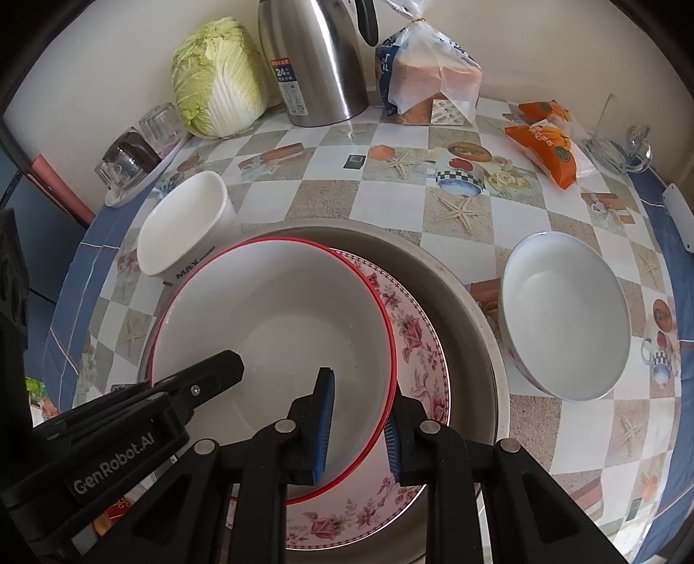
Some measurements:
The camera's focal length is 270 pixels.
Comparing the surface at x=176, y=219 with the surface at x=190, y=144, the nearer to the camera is the surface at x=176, y=219.
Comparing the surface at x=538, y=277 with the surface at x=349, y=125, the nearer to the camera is the surface at x=538, y=277.
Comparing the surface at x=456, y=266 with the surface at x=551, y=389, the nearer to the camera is the surface at x=551, y=389.
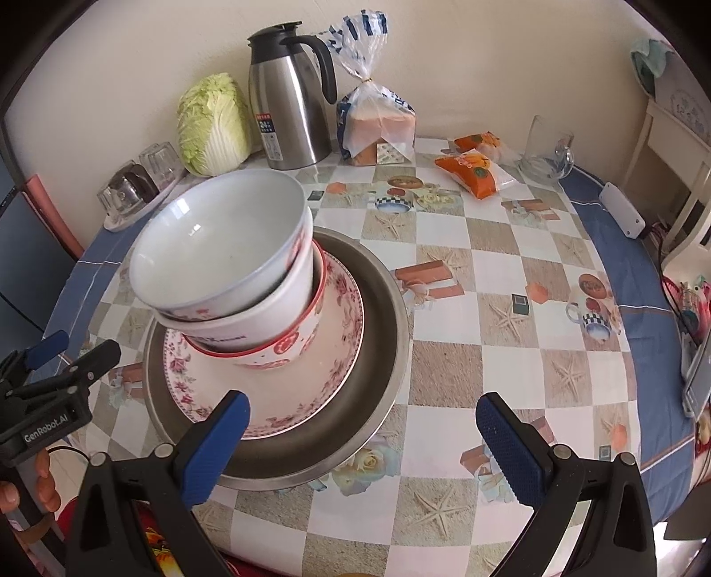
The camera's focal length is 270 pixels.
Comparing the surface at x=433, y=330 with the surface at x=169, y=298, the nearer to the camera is the surface at x=169, y=298.
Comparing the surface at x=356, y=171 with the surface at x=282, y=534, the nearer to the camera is the surface at x=282, y=534.
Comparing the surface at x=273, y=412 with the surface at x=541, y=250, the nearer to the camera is the surface at x=273, y=412.
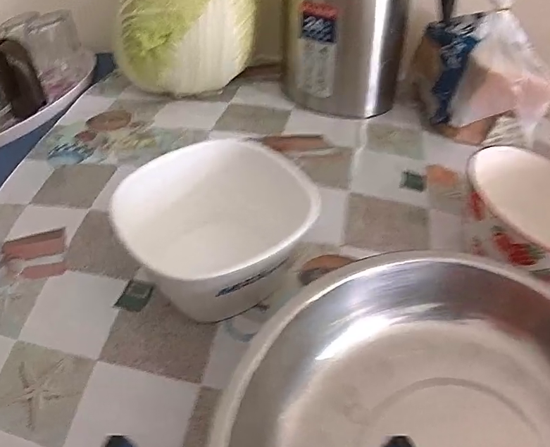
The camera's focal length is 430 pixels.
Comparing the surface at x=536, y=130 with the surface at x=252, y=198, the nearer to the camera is the surface at x=252, y=198.
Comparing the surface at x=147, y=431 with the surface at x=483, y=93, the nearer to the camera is the surface at x=147, y=431.
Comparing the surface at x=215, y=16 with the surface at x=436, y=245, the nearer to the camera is the surface at x=436, y=245.
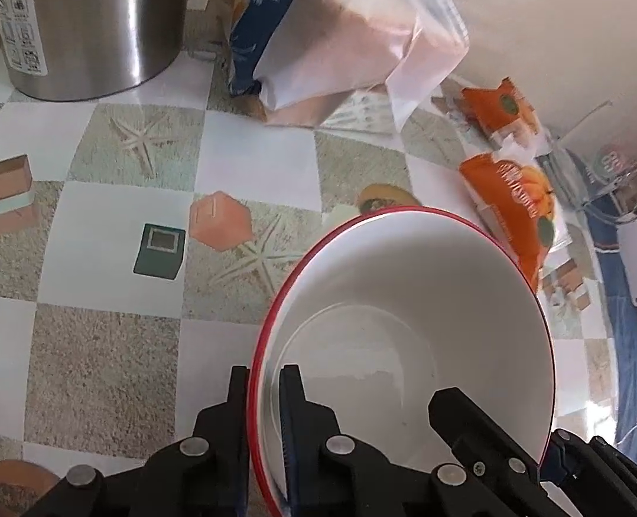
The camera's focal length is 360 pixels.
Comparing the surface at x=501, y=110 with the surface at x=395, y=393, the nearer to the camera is the surface at x=395, y=393.
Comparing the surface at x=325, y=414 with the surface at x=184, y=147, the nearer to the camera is the surface at x=325, y=414.
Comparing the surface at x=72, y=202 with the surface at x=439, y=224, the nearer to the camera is the surface at x=439, y=224.
